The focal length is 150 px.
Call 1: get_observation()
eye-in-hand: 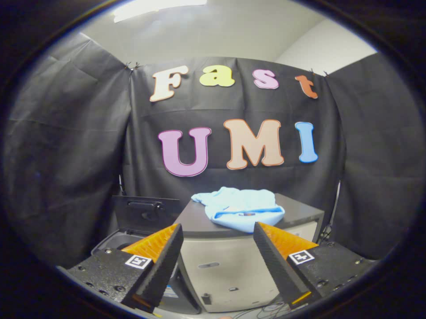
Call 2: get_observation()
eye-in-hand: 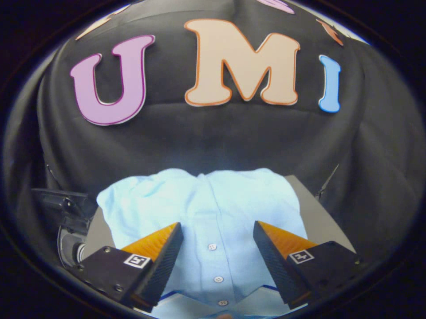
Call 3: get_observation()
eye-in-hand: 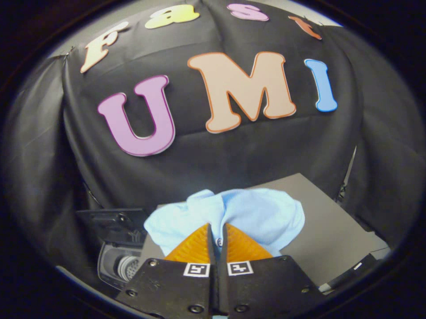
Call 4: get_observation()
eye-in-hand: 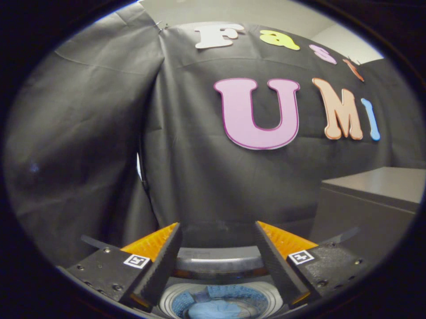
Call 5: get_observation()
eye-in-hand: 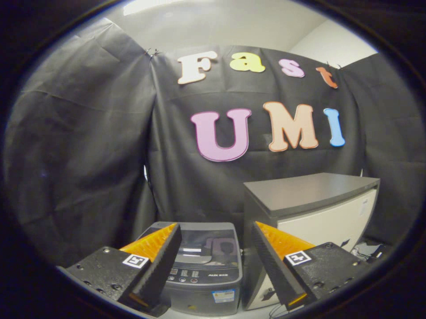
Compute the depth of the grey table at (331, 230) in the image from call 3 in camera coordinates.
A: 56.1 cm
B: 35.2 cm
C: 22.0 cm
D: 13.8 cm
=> D
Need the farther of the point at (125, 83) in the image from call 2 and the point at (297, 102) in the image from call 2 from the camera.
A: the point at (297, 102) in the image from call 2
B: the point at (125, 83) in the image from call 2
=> A
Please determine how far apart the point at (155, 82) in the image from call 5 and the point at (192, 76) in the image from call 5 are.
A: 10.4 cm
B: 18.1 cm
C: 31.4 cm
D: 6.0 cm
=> B
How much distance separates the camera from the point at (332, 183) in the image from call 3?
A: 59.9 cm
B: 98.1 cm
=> A
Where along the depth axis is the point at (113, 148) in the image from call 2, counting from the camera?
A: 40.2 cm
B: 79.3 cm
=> A
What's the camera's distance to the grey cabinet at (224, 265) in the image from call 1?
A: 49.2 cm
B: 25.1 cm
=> B
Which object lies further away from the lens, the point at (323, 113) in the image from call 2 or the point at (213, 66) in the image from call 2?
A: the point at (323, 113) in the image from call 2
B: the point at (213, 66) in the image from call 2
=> A
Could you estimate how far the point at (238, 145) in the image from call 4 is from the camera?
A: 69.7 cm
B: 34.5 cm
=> B
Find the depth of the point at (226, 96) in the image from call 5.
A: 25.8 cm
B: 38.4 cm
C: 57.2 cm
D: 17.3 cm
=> C
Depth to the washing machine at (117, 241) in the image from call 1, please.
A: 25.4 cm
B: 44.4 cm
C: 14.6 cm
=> B
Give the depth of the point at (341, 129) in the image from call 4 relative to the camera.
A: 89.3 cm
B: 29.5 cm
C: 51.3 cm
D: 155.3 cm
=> B
